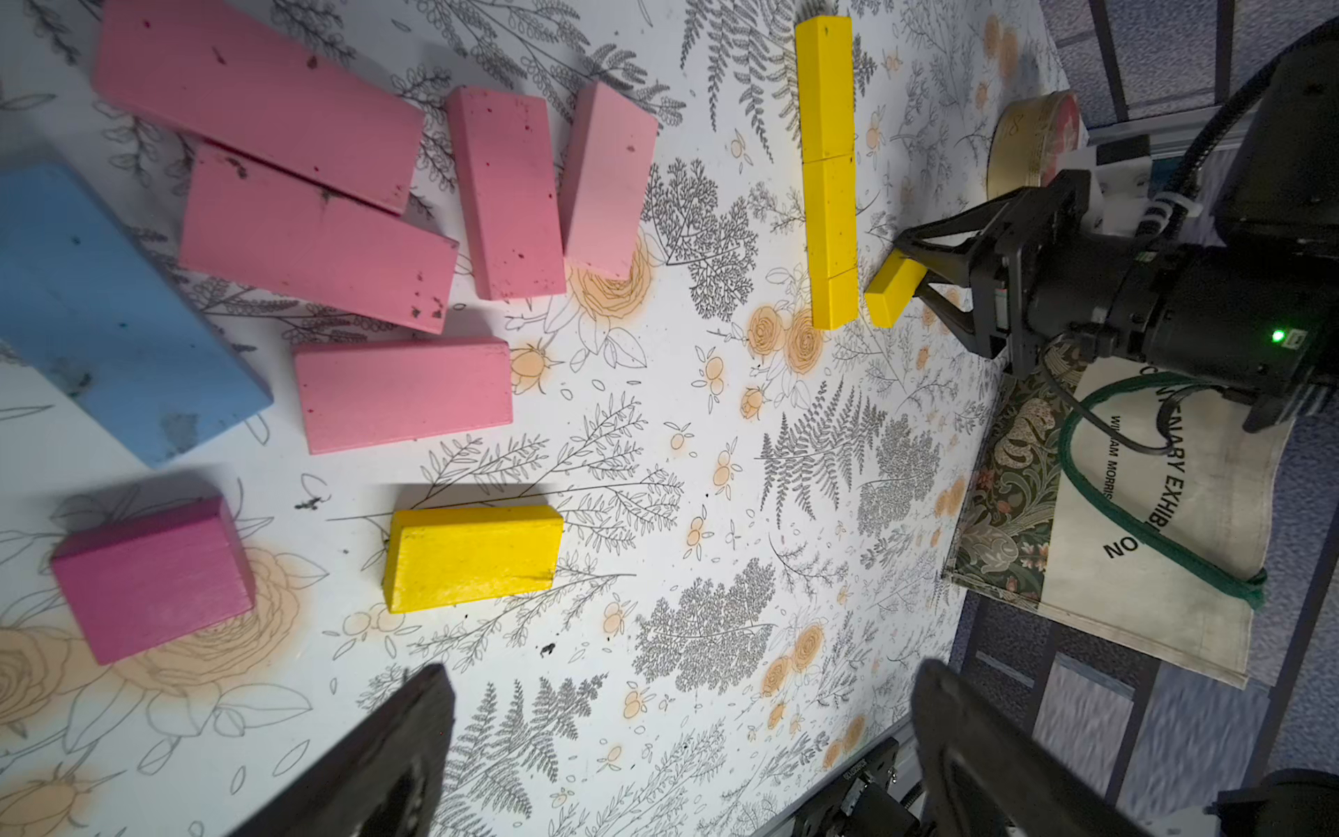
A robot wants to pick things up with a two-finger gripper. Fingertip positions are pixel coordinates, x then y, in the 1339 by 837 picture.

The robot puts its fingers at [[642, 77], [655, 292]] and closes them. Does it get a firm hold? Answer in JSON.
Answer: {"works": false, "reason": "slips"}

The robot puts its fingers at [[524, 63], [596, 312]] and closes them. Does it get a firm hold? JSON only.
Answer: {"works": true}

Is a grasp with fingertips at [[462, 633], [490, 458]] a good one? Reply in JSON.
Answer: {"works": true}

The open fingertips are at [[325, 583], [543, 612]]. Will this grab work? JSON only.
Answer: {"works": false, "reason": "slips"}

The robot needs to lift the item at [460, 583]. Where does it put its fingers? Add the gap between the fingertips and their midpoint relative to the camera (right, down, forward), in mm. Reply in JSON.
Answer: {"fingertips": [[465, 614], [485, 476]], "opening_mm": 54, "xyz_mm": [-79, 48, 185]}

